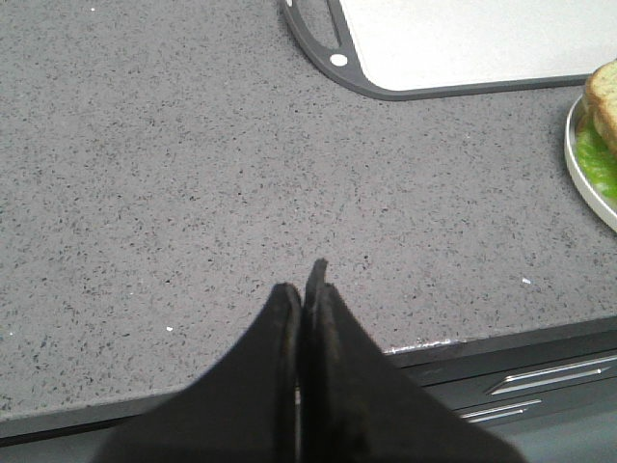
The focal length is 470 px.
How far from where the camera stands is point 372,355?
0.09m

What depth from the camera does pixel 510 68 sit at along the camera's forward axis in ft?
1.36

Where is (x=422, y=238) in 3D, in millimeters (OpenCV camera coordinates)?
(78, 20, 324)

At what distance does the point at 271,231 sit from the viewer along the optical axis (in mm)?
322

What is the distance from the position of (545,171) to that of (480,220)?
0.240 ft

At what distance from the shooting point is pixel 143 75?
400 mm

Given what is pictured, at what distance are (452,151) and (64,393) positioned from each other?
30.4 cm

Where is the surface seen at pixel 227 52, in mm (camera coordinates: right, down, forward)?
(-73, -140, 422)

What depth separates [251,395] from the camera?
0.07 metres

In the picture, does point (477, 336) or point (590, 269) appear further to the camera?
point (590, 269)

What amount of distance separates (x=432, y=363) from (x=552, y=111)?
0.787 ft

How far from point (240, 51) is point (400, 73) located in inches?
5.62

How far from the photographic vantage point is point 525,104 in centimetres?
40.0

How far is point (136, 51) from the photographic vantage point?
41.7 cm

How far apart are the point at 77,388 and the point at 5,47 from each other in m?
0.31

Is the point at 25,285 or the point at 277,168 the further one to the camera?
the point at 277,168

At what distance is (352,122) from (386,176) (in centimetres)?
5.9

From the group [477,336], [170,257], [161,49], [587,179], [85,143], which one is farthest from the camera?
[161,49]

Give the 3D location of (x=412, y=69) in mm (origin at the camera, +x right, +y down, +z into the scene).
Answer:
(89, -121, 410)

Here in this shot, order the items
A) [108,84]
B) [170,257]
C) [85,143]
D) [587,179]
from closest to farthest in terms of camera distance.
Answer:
[170,257]
[587,179]
[85,143]
[108,84]

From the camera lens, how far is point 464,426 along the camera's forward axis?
0.208 feet

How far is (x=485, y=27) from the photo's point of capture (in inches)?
17.57

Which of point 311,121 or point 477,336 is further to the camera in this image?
point 311,121
